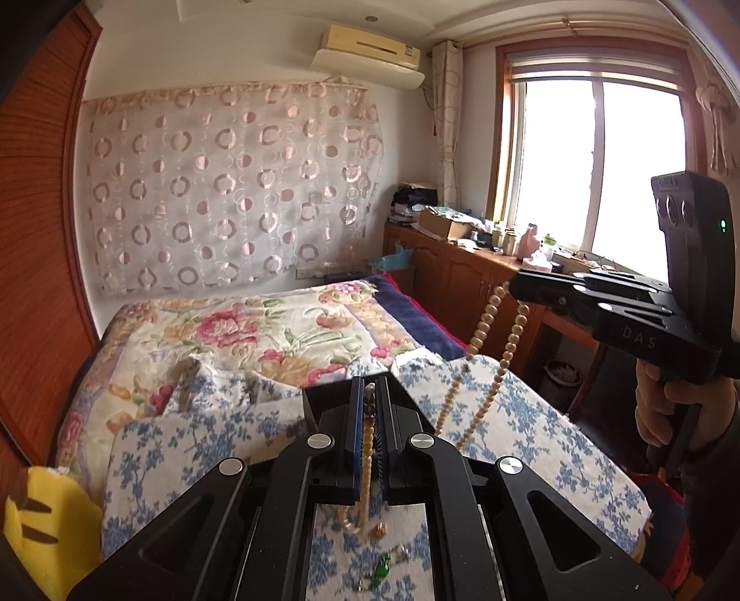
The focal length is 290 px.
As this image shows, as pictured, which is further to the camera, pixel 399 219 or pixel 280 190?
pixel 399 219

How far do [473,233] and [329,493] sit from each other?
6.455 ft

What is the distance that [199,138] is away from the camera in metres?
1.372

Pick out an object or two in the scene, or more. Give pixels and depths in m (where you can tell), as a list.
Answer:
- blue-and-white floral cloth [532, 416]: 0.393 m
- small green-stoned trinkets [382, 567]

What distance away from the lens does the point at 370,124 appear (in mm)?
1872

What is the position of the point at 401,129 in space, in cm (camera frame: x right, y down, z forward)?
(26.4, -154.6, 201.1)

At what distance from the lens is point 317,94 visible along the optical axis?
5.206 ft

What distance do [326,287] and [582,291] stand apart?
1.423m

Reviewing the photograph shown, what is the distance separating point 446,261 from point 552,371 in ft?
3.210

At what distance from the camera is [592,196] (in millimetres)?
1202

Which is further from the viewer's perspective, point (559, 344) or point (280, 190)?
point (280, 190)

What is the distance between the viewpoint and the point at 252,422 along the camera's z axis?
0.349 metres

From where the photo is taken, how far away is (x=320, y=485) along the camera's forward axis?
6.5 centimetres

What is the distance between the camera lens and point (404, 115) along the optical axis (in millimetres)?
1960

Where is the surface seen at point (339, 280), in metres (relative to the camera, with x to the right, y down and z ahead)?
(-0.235, -0.268, 2.221)

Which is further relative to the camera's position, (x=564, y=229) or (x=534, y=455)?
(x=564, y=229)

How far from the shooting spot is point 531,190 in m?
1.652

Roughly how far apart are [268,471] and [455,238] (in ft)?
6.250
